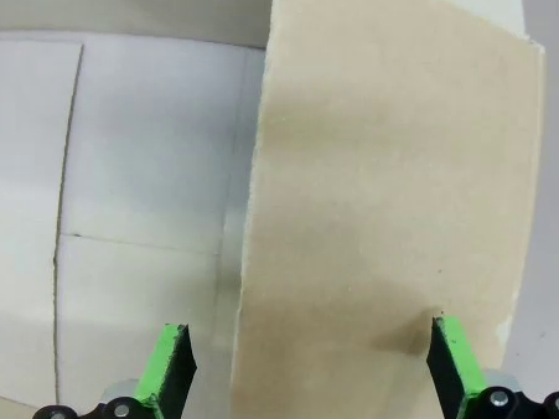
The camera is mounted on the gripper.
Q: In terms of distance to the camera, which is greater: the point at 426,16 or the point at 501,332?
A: The point at 501,332 sits farther back.
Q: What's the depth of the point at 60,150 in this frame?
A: That's 24.3 cm.
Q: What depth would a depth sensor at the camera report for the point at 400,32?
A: I'd say 12.9 cm.
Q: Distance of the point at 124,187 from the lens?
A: The depth is 25.0 cm.
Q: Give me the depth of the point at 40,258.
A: Roughly 24.9 cm from the viewpoint.
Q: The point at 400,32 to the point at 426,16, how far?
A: roughly 1.4 cm
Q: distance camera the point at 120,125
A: Its depth is about 24.6 cm.
